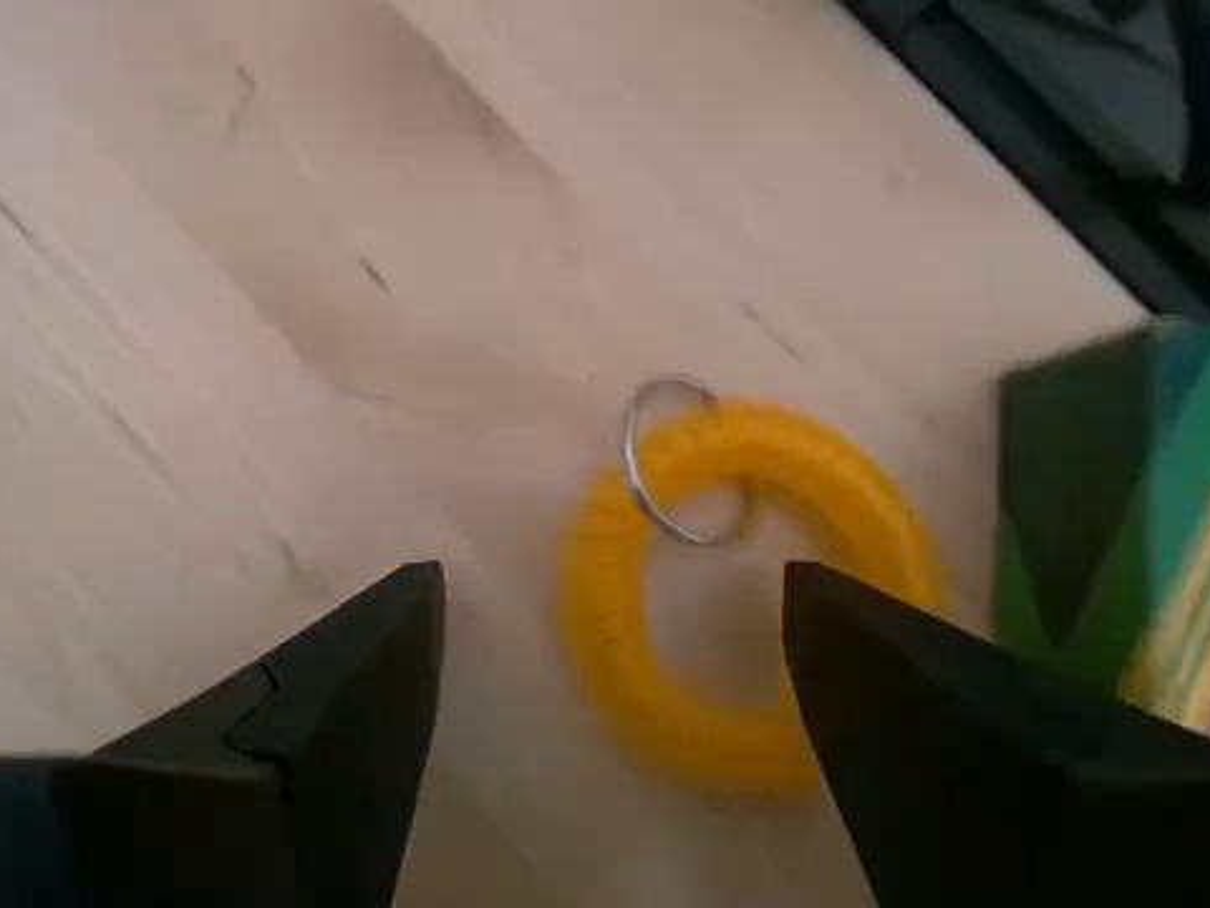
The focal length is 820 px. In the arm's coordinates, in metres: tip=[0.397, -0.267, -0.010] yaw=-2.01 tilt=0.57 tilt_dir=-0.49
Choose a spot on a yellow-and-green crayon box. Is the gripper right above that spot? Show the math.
Yellow-and-green crayon box: pixel (1173, 427)
Where the gripper would land: (619, 604)
Error right in the image ≈ 0.061 m
Error up in the image ≈ 0.019 m
Image right, in the arm's axes = (cos(yaw), sin(yaw)) = (cos(-2.01), sin(-2.01)) = (-0.425, -0.905)
Image up, in the arm's axes = (-sin(yaw), cos(yaw)) = (0.905, -0.425)
Move = error right × image right + error up × image up = 0.061 × (-0.425, -0.905) + 0.019 × (0.905, -0.425) = (-0.009, -0.063) m
Target = tip + move = (0.397, -0.267) + (-0.009, -0.063) = (0.388, -0.330) m
Distance to move = √((-0.009)² + (-0.063)²) = 0.064 m
Lined up (within 0.02 m)? 0.064 ≥ 0.02, so no
